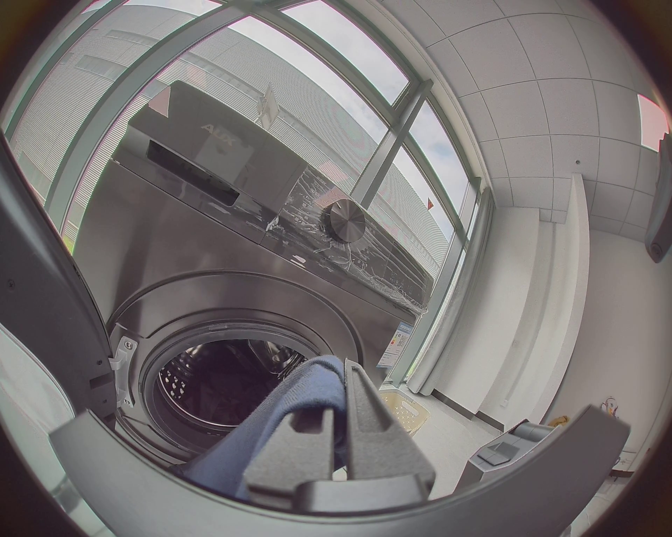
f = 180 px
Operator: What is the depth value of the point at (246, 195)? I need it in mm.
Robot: It's roughly 173 millimetres from the lens.
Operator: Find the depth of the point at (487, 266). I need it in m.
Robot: Looks like 1.933 metres.
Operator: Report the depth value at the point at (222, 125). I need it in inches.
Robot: 5.8 inches or so.
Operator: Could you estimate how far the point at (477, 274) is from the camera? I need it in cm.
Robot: Approximately 192.8 centimetres.
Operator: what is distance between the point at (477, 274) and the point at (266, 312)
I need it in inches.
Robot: My estimate is 99.8 inches.
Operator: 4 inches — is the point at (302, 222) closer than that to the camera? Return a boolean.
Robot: false
